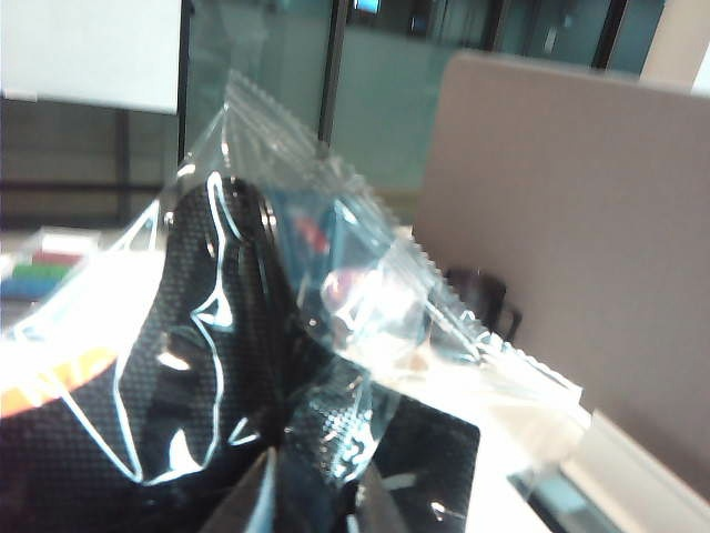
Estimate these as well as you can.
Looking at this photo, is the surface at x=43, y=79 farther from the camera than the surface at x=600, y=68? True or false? False
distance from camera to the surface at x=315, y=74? 2.8 m
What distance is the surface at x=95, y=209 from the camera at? 2.4 m
